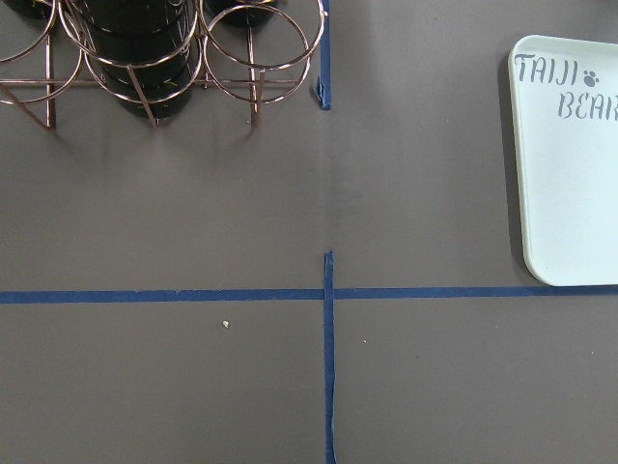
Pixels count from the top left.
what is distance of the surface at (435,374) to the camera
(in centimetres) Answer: Around 42.2 cm.
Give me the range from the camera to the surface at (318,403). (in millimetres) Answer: Around 398 mm.
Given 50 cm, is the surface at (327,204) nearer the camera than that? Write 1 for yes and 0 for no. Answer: 1
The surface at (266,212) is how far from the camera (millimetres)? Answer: Around 409 mm.
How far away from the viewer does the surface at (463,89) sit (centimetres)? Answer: Around 46.3 cm.
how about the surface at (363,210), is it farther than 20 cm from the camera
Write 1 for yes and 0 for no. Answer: 1
